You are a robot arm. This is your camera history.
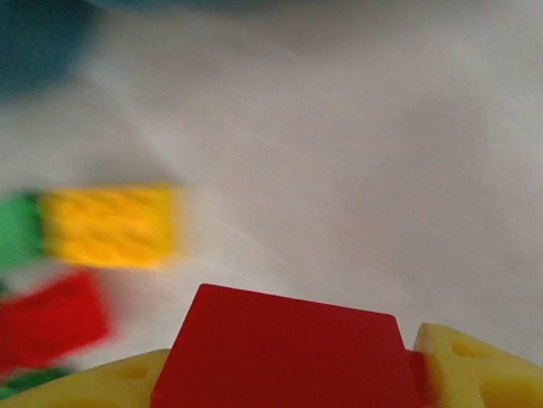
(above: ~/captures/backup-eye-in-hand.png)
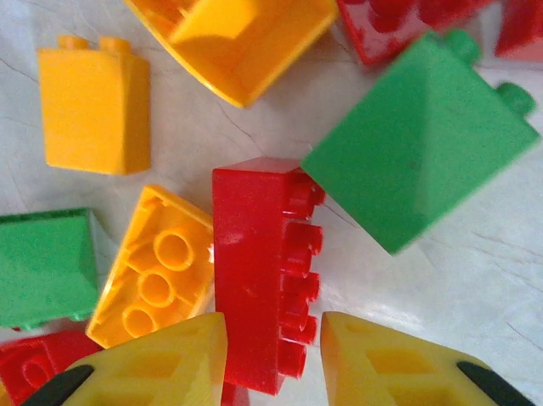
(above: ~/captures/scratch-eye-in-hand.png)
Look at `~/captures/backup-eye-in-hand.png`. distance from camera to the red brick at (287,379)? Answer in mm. 66 millimetres
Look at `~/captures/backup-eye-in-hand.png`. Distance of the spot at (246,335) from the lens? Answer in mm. 75 millimetres
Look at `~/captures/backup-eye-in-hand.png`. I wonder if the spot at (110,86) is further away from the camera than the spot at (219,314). yes
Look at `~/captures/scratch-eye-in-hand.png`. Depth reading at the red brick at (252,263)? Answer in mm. 88 millimetres
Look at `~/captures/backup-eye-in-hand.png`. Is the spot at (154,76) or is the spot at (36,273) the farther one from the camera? the spot at (36,273)
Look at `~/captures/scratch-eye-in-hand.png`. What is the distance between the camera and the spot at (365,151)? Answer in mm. 73 millimetres
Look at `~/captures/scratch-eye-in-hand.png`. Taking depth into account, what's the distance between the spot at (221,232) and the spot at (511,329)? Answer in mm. 97 millimetres
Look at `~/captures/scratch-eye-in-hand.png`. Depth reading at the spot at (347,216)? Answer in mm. 110 millimetres
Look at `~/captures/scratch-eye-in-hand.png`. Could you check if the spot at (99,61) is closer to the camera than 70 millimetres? no
